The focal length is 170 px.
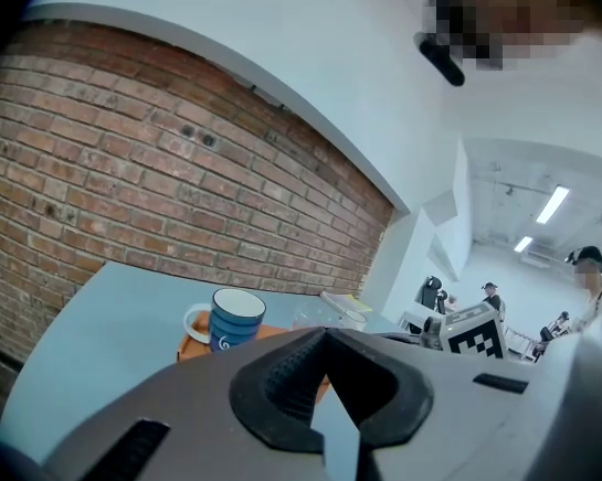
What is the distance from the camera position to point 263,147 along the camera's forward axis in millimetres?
536

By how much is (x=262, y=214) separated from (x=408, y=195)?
80.1 centimetres

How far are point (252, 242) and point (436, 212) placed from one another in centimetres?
115.4

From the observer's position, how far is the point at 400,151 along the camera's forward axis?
707mm

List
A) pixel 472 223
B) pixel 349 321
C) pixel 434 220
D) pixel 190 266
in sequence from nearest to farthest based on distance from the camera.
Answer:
pixel 349 321, pixel 190 266, pixel 434 220, pixel 472 223

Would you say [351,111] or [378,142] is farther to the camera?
[378,142]

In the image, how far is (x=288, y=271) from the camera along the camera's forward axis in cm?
70.8

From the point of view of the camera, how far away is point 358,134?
0.554m

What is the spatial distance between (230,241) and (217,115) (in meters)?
0.408

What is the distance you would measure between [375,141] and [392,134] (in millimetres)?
160

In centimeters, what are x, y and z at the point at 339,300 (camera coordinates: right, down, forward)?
(19.6, 31.1, 81.2)

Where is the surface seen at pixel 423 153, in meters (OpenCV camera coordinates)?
(0.755, -0.565, 0.831)

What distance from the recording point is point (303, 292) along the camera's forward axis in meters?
0.775

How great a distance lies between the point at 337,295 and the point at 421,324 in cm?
76.6

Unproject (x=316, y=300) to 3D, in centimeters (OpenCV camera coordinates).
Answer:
(7.0, 28.4, 75.4)

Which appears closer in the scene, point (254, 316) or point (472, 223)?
point (254, 316)

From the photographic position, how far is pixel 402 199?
810 millimetres

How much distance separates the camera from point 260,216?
23.35 inches

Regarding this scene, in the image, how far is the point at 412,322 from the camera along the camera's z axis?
3.401 feet

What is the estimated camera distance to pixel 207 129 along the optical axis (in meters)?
0.436

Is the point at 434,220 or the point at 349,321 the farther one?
the point at 434,220

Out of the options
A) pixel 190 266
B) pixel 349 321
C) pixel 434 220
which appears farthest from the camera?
pixel 434 220

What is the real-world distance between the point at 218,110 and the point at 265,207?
1.174ft
